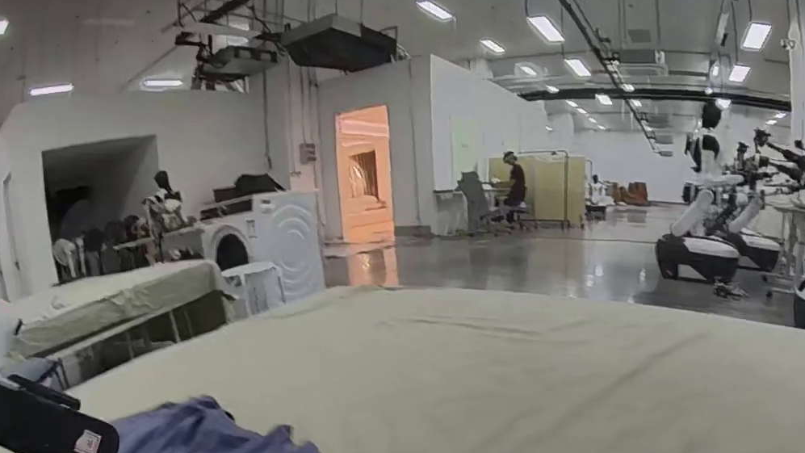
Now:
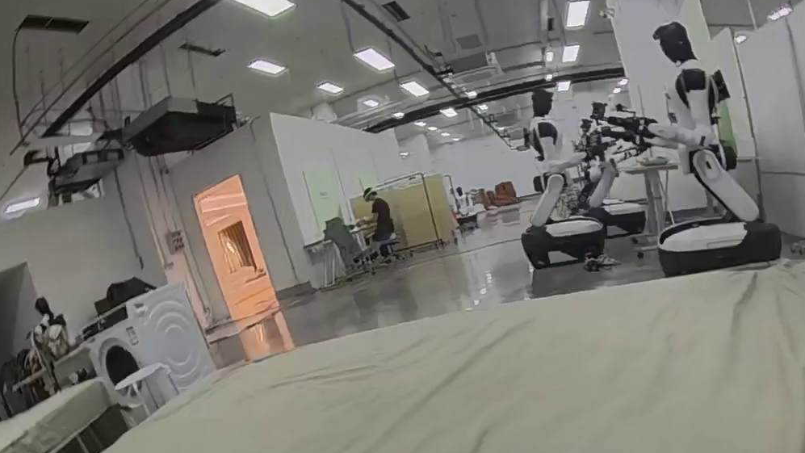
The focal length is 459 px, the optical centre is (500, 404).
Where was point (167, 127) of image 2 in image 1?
[327, 42]
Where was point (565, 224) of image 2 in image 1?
[703, 242]
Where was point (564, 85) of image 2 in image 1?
[723, 103]
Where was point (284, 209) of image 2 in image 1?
[423, 150]
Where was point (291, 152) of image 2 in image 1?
[443, 97]
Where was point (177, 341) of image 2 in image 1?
[294, 246]
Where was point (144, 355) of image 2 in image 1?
[257, 251]
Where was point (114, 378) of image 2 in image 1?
[221, 264]
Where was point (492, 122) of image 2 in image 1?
[643, 120]
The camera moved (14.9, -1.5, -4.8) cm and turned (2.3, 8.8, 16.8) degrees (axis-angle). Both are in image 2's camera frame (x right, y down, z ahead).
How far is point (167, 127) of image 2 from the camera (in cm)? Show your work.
Same point in image 1: (327, 42)
Lens distortion: too large to triangulate
Depth ≈ 462.0 cm
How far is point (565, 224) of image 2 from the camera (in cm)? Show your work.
Same point in image 1: (703, 242)
Lens distortion: too large to triangulate
Depth ≈ 378.2 cm
